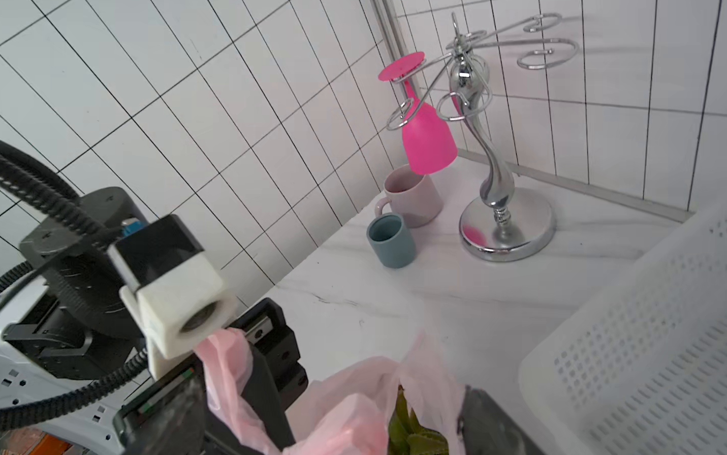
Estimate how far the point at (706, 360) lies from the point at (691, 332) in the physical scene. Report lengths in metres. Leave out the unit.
0.029
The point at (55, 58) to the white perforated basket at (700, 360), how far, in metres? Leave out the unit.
0.890
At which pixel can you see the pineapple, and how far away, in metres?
pineapple not found
